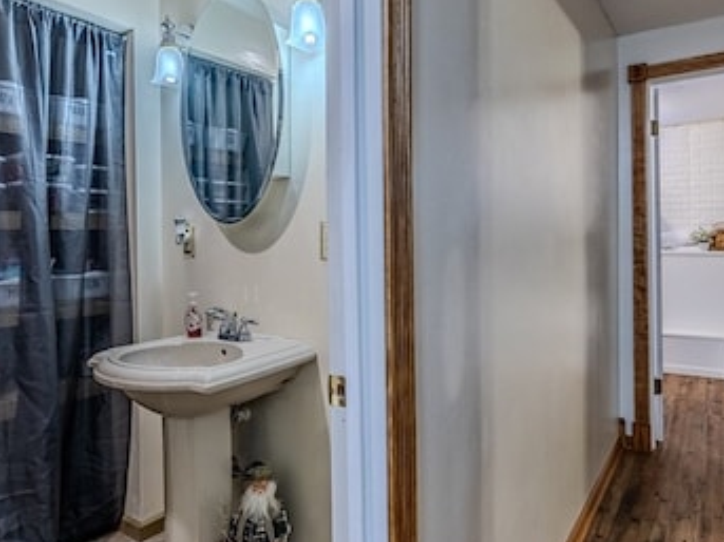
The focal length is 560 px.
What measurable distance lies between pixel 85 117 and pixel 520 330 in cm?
180

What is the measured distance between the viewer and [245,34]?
2.04 metres

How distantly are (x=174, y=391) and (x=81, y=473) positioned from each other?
98cm

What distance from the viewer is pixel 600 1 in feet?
8.26

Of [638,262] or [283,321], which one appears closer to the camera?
[283,321]

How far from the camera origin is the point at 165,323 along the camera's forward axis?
2.44m

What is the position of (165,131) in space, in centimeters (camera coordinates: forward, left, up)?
(239, 82, 59)

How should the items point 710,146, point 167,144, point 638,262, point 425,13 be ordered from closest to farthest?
point 425,13 → point 167,144 → point 638,262 → point 710,146

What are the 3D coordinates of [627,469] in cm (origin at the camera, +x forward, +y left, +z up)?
(286, -138, -101)

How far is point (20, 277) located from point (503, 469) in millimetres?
1710

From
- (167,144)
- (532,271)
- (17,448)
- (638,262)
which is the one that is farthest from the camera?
(638,262)

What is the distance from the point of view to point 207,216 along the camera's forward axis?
222 cm

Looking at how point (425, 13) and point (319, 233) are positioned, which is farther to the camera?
point (319, 233)

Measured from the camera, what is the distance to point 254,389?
1.78 metres

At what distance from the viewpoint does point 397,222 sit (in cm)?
100

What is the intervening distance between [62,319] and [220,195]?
0.74 meters

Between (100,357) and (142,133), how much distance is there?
97 cm

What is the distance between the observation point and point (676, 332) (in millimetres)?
4661

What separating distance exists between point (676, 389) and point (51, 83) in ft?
14.5

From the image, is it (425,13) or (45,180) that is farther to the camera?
(45,180)

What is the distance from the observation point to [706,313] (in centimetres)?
460

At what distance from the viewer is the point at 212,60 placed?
2.15 meters

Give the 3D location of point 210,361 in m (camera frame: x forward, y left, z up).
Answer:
(2.04, 0.53, -0.31)
